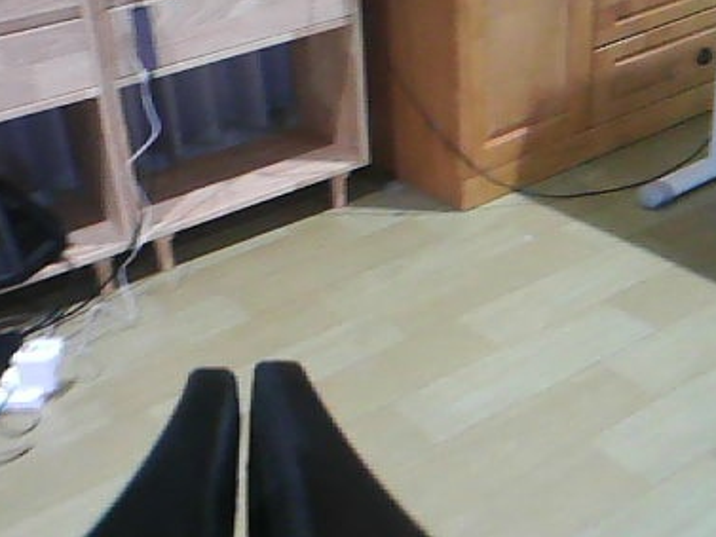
### Work out how far the white power strip near (x=18, y=370) is from the camera's viewpoint. Report lengths in feet. A rough figure will do.
Roughly 5 feet.

### Checking: how far is the point at (x=297, y=490) from the white power strip near (x=18, y=370) (feet)? A rough figure will do.
Roughly 5 feet.

### If I'm looking through this camera, how far away is the point at (x=392, y=304) (feet)? A rough figure will do.
Roughly 6 feet.

### Which object, the point at (x=297, y=490) or the point at (x=126, y=456), has more distance to the camera?
The point at (x=126, y=456).

### Looking at this photo, what's the depth of the point at (x=443, y=126) (feet)? A rough figure will do.
Roughly 7 feet.

### Estimate the distance from the camera to the point at (x=627, y=448). Report lengths in feet. A rough figure will do.
Roughly 5 feet.

